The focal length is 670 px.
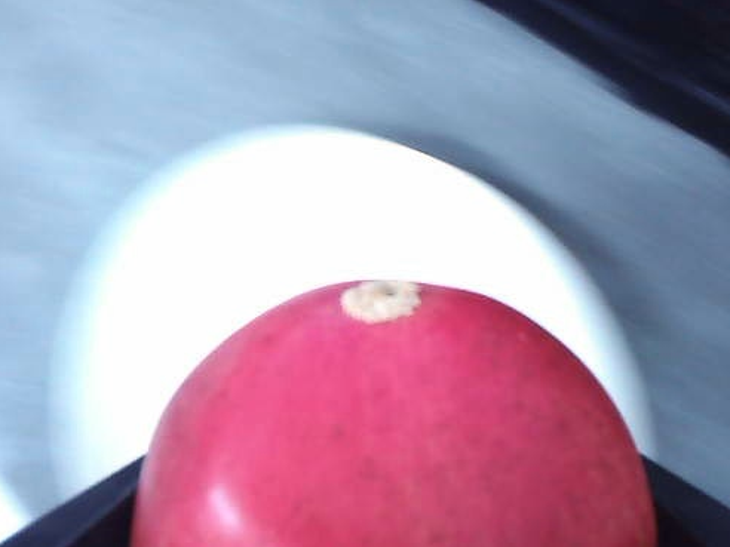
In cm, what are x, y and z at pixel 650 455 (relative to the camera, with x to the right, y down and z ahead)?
(9.2, 5.8, 21.1)

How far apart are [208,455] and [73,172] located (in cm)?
25.0

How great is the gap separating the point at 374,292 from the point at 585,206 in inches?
5.94

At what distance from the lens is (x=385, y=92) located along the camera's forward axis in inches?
9.82

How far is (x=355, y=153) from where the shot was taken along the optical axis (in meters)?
0.227

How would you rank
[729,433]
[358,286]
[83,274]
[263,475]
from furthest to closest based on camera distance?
[83,274] → [729,433] → [358,286] → [263,475]

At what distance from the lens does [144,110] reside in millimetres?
286

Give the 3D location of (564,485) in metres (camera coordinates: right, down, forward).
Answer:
(0.023, 0.024, 0.075)

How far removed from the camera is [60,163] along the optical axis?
0.981 ft

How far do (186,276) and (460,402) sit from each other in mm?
203

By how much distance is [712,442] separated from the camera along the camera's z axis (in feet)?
0.673

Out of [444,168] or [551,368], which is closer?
[551,368]

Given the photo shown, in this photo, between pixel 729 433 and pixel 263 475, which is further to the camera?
pixel 729 433

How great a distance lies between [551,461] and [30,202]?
28.8cm

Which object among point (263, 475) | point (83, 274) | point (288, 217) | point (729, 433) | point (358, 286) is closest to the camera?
point (263, 475)

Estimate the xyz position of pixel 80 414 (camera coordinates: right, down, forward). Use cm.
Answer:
(-10.9, 5.4, 25.9)

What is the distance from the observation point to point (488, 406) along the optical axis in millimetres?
78

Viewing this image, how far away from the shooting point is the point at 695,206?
0.212 meters

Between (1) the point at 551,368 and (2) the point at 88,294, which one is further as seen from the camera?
(2) the point at 88,294

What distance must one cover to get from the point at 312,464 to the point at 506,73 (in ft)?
0.633

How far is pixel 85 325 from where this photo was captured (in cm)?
26.0

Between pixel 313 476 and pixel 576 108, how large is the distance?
18.8 cm

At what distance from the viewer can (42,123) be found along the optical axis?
11.96 inches
